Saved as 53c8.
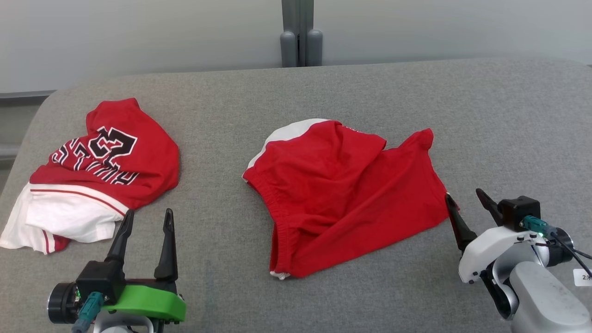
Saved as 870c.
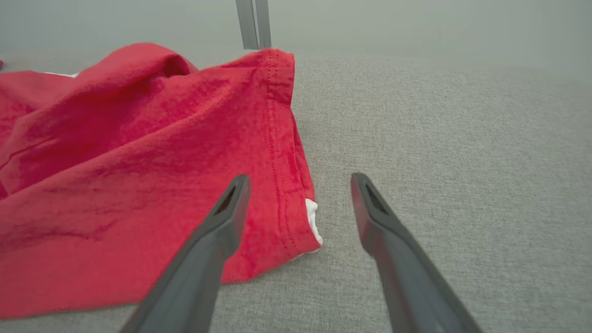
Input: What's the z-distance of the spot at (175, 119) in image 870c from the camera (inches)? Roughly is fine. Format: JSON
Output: {"answer_in": 6}
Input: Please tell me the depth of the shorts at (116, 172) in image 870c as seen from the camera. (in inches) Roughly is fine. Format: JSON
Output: {"answer_in": 6}
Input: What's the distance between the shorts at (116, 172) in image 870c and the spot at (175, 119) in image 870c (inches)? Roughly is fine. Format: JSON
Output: {"answer_in": 2}
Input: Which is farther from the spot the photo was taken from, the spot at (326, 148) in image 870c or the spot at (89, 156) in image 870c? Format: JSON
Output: {"answer": "spot at (326, 148) in image 870c"}
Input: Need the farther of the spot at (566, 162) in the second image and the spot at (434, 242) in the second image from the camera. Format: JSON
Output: {"answer": "spot at (566, 162) in the second image"}
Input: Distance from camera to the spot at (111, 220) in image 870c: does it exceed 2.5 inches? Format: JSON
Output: {"answer": true}
